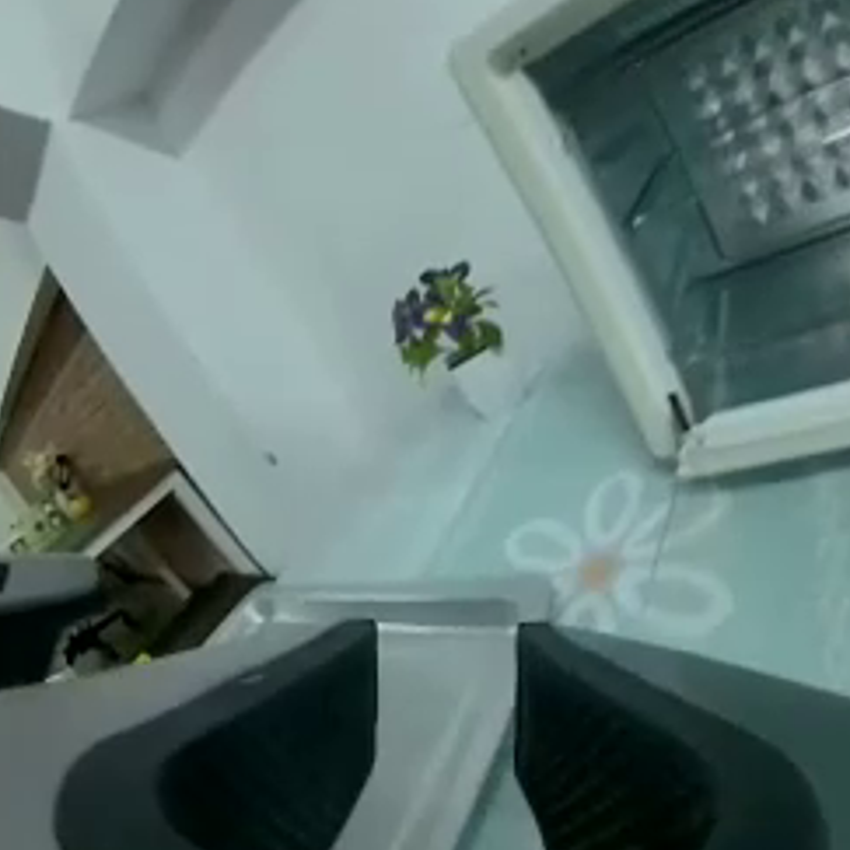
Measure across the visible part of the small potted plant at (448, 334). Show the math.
Physical size ≈ 13.5 cm
Endpoints: (430, 269), (467, 400)
Size in the image = sqrt((467 - 430)^2 + (400 - 269)^2) = 136 px
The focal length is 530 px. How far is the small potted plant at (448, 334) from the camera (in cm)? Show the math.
Distance = focal length * physical size / size in the image = 530 * 13.5 / 136 = 52.6 cm
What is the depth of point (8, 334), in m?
1.721
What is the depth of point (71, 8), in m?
0.647
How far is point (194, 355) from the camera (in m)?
0.897
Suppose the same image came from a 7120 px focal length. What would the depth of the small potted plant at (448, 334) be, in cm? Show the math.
Distance = focal length * physical size / size in the image = 7120 * 13.5 / 136 = 706.8 cm
